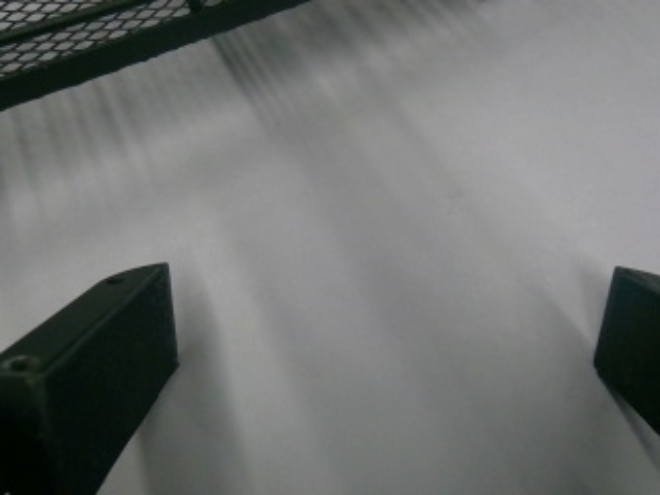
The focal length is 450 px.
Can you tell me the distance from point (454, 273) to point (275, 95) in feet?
0.244

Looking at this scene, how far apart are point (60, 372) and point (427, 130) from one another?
10.6 cm

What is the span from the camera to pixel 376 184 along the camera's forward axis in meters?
0.119

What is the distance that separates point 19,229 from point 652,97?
0.180 m

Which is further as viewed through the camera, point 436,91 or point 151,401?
point 436,91

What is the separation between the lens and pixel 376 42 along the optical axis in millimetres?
144

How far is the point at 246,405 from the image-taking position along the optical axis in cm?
9.5

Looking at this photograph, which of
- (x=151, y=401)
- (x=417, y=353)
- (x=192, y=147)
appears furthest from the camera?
(x=192, y=147)

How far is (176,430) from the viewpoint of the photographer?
3.65 inches

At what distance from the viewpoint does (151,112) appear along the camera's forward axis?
0.436 ft

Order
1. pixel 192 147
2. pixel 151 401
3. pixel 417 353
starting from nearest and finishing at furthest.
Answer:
1. pixel 151 401
2. pixel 417 353
3. pixel 192 147

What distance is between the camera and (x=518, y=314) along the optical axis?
0.102 meters

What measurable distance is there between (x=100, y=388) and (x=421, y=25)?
5.50 inches

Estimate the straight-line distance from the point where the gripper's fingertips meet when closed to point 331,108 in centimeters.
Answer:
5.2

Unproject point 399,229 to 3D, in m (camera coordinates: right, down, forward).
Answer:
(0.017, -0.004, 0.113)

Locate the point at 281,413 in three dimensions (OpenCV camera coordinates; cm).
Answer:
(-1.0, 3.5, 9.4)

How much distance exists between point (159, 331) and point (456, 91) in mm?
106

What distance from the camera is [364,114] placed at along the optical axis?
0.130 m

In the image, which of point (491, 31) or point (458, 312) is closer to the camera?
point (458, 312)

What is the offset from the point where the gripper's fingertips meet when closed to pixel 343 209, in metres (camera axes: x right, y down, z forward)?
(-0.008, -0.016, 0.004)

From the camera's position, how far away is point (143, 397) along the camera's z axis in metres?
0.074

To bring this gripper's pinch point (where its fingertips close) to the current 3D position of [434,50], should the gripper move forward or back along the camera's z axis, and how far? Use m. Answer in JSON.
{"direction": "forward", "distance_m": 0.029}

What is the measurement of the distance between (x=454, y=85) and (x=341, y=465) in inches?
4.28

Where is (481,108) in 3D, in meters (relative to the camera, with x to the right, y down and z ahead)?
(0.044, -0.041, 0.130)

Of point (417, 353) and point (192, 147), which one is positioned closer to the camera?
point (417, 353)

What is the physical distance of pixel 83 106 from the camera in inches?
5.30

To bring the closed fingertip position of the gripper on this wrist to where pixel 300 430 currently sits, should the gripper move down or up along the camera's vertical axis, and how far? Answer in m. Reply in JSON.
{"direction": "down", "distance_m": 0.031}
